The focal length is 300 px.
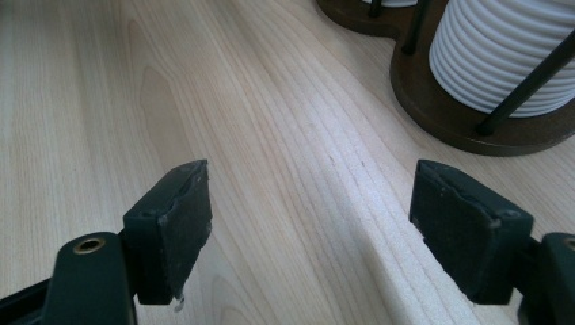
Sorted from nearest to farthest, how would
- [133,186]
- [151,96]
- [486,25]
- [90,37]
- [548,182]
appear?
[486,25] → [548,182] → [133,186] → [151,96] → [90,37]

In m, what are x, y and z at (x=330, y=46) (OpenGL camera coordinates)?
(0.030, 0.079, -0.202)

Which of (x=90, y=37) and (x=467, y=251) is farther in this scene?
(x=90, y=37)

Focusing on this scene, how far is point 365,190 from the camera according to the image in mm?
156

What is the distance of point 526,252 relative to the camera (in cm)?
6.4

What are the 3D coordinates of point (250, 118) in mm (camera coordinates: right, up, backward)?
(-23, 27, -184)

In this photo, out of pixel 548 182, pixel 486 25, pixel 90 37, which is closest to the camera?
pixel 486 25

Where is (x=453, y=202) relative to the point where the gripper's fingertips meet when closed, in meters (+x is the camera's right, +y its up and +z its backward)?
(0.035, -0.004, 0.036)

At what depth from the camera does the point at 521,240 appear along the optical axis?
0.210ft

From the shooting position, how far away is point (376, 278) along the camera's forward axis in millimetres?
137

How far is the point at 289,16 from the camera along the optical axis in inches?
8.63

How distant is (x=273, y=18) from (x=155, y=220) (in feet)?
0.658

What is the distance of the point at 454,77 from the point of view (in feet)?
0.500

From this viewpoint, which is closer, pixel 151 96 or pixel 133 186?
pixel 133 186

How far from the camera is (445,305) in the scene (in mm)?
129

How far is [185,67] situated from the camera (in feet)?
0.689

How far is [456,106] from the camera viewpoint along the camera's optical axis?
158mm

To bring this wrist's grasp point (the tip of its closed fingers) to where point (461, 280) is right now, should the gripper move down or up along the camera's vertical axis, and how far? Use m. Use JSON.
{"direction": "down", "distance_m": 0.024}

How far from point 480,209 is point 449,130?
0.323 ft

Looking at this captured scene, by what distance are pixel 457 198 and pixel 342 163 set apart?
0.091m

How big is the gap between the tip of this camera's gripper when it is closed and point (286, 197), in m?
0.050

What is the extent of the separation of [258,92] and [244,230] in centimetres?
9.0

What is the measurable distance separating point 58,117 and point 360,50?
0.213 metres

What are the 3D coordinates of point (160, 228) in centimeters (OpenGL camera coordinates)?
(-2.6, -1.4, -6.2)

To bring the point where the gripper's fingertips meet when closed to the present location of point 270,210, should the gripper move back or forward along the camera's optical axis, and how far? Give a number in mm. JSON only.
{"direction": "forward", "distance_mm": 45}

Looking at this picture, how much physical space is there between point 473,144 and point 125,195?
0.638 feet

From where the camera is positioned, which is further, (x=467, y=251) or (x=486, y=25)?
(x=486, y=25)
